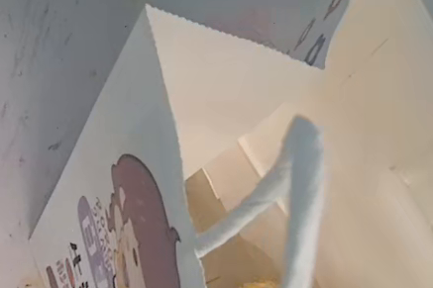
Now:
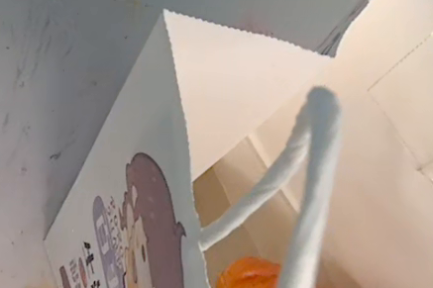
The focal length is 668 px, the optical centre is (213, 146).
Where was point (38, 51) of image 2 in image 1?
[36, 40]
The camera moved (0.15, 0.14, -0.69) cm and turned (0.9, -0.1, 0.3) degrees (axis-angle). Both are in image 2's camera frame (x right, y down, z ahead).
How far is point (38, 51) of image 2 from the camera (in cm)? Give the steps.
In image 1: (36, 40)
Lens distortion: small, but non-square pixels can throw off triangulation
Depth: about 48.3 cm
